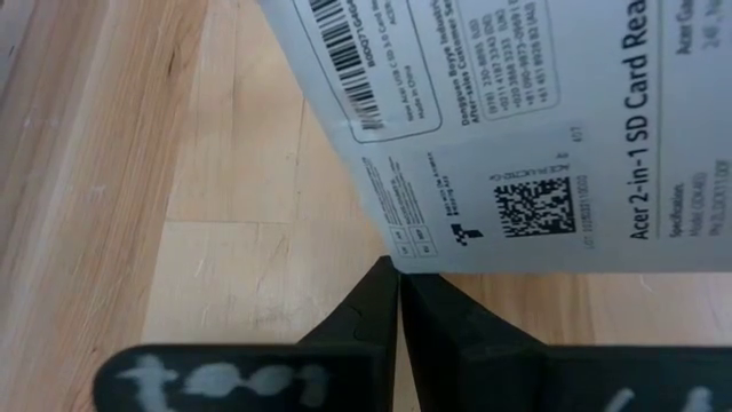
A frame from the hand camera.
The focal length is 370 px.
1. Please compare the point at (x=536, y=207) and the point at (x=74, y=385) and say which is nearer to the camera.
The point at (x=536, y=207).
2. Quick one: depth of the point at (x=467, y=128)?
2.5 inches.
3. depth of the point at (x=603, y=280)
4.7 inches.
